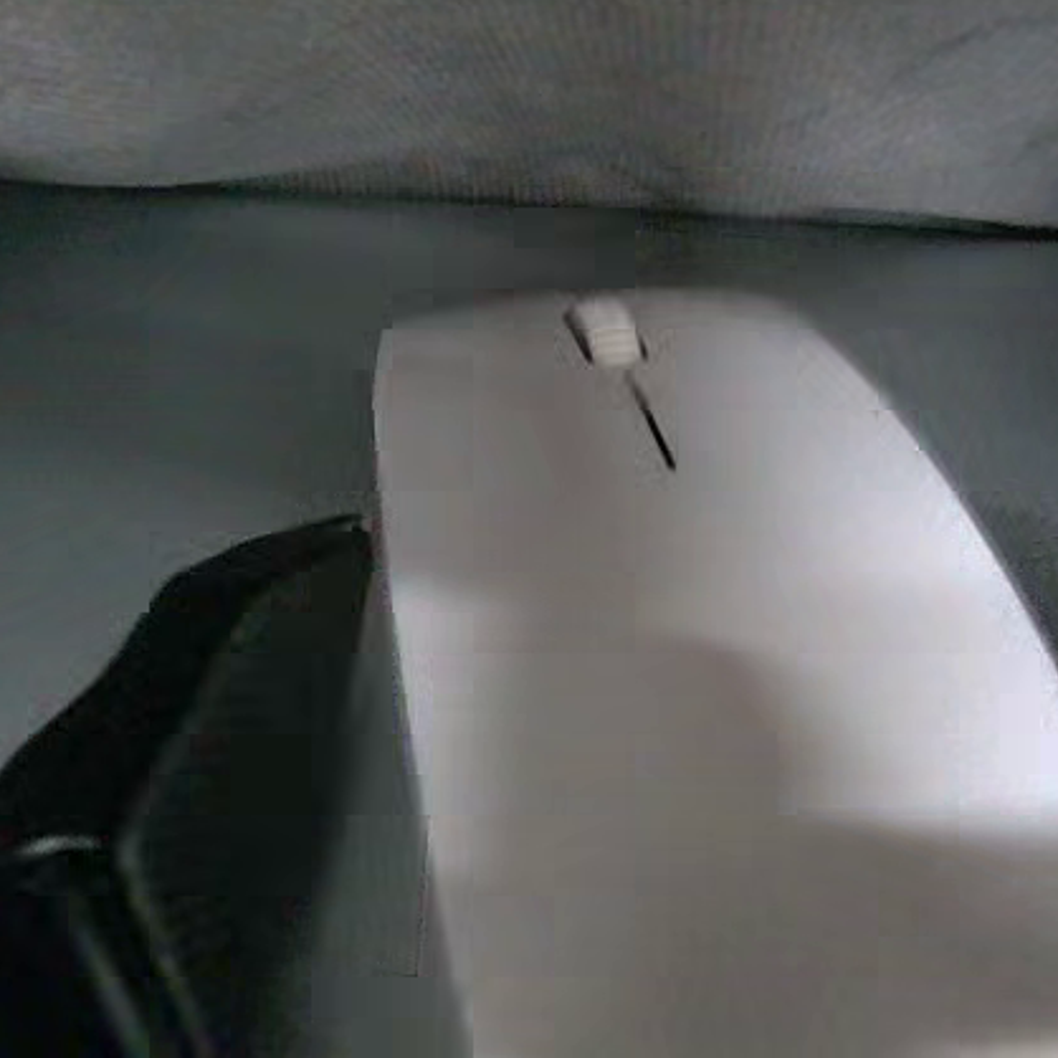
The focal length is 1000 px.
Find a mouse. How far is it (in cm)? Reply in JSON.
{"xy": [768, 790], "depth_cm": 8.2}
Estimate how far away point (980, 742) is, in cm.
8.1
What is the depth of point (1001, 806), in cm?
7.6
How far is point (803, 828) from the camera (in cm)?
8.0
